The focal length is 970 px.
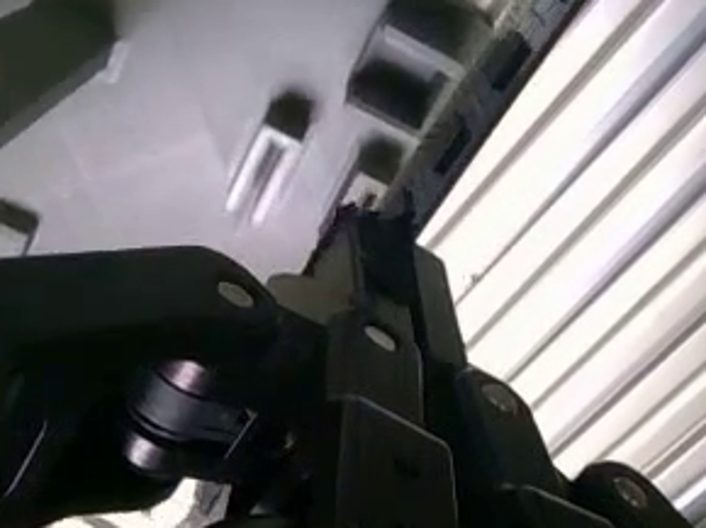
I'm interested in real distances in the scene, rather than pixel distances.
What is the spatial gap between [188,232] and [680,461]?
0.22 metres

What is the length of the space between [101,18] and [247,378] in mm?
259

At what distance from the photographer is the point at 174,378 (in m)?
0.10

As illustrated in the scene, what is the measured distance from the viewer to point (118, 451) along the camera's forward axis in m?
0.10

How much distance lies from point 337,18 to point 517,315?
5.24 inches

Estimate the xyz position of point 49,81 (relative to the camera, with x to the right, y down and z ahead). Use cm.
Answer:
(-8.6, -5.2, 27.6)

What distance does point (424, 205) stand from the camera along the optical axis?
0.17 metres

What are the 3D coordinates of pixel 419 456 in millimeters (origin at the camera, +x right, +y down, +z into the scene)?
(7, 19, 94)

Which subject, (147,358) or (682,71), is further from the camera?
(682,71)

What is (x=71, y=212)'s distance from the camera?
1.193 ft

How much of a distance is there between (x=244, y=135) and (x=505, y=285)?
0.375ft

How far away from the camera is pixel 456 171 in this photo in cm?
16.4

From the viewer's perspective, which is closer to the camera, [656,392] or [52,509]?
[52,509]

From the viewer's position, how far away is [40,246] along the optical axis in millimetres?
370

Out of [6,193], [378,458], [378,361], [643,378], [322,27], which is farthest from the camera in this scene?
[643,378]

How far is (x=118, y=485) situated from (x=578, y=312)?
296 millimetres

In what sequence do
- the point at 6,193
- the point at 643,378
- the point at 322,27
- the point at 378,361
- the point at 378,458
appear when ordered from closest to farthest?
the point at 378,458 < the point at 378,361 < the point at 322,27 < the point at 6,193 < the point at 643,378

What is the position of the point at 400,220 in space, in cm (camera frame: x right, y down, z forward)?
(0.8, -0.7, 16.3)

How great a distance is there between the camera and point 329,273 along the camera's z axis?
153 mm

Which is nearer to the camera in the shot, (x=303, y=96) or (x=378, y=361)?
(x=378, y=361)

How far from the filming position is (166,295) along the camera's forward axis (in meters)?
0.10

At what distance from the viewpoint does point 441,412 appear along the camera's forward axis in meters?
0.12
